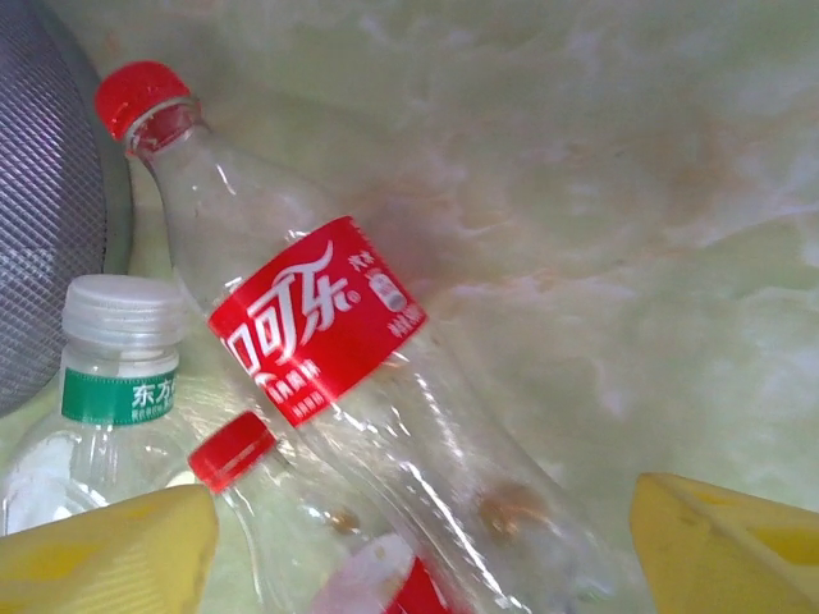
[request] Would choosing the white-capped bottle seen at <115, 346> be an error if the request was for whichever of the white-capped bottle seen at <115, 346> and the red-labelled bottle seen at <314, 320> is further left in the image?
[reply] no
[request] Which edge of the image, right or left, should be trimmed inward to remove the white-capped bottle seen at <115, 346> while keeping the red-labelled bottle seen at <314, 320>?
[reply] left
